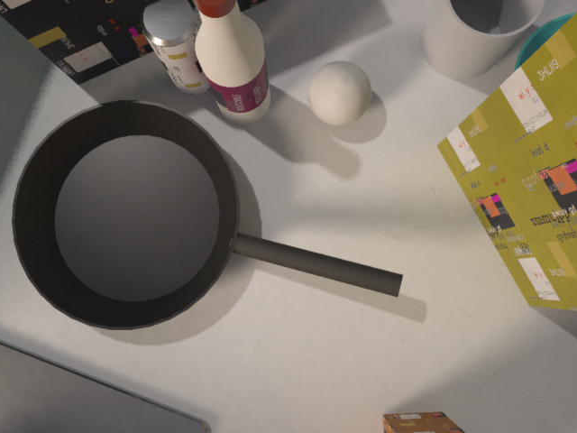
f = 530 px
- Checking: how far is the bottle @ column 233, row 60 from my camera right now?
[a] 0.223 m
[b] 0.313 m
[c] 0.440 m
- c
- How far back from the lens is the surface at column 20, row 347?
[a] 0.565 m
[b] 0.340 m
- a
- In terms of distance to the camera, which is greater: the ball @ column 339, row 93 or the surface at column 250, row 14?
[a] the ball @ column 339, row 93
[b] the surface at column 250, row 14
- b
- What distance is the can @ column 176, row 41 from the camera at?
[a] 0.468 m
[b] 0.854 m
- a
